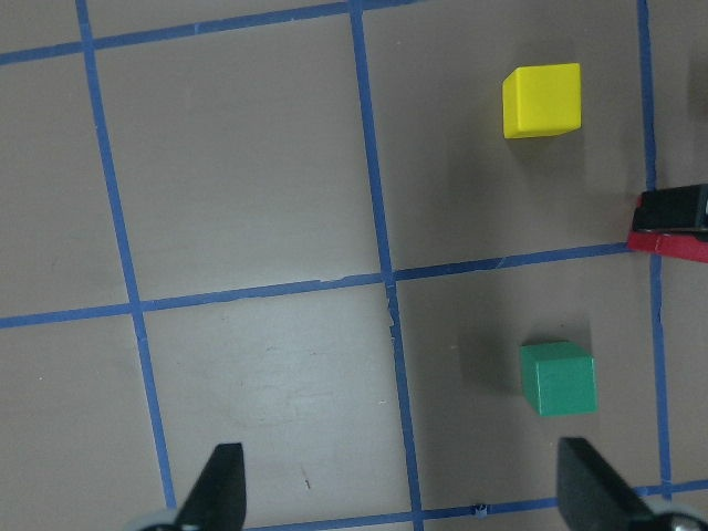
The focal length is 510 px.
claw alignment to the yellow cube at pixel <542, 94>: 130 millimetres right and 164 millimetres up.
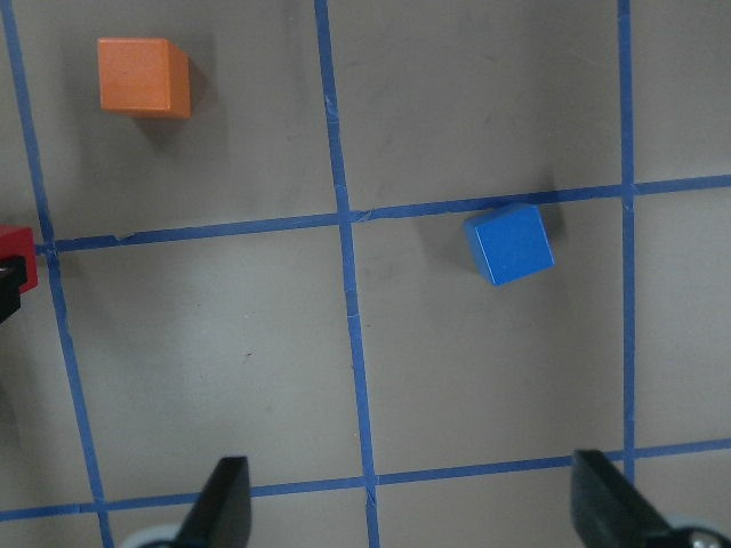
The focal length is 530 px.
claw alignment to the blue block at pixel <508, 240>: 92 millimetres right and 56 millimetres up.
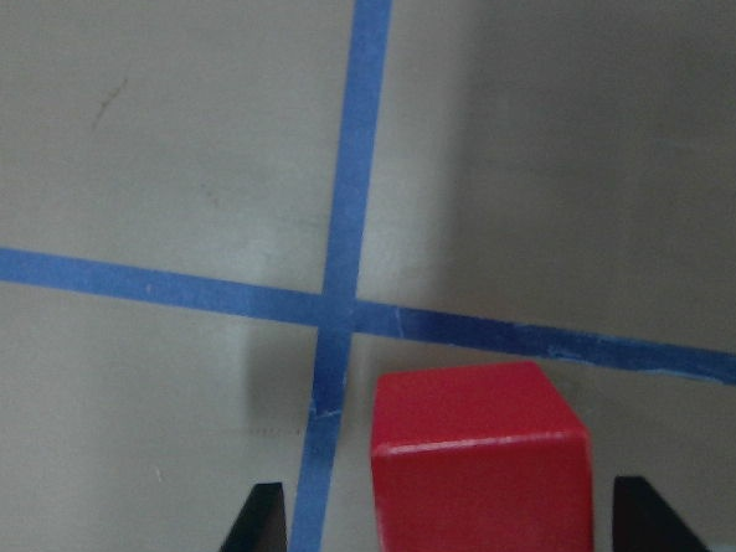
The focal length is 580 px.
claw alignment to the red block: 6 millimetres right and 25 millimetres up.
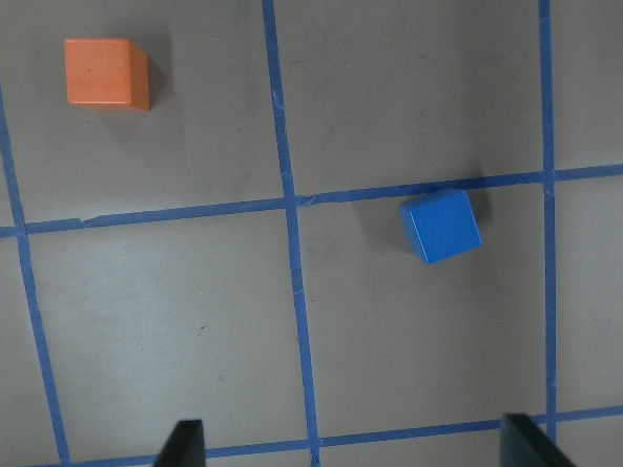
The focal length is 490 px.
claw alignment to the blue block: 91 millimetres right and 53 millimetres up.
